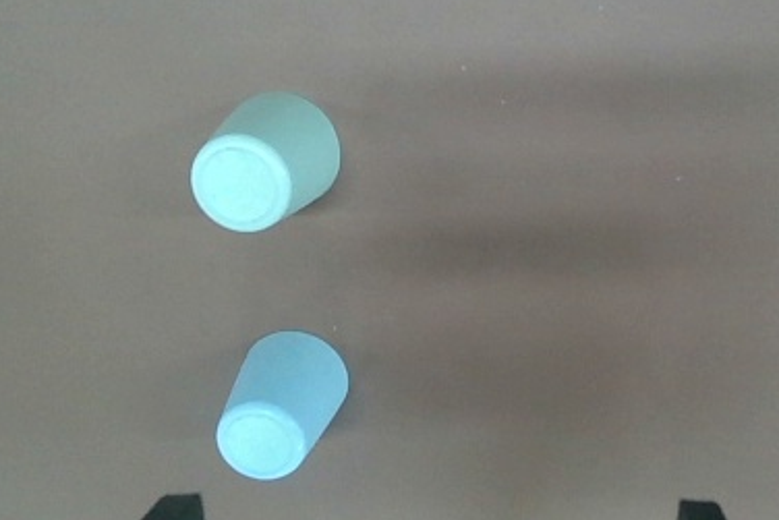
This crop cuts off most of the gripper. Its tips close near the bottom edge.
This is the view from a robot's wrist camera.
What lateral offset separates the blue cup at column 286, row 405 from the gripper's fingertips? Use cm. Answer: Left: 12.0 centimeters.
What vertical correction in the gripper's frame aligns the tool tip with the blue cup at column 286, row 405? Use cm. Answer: Down: 8.9 centimeters.
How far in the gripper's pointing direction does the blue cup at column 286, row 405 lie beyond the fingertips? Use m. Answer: About 0.326 meters.
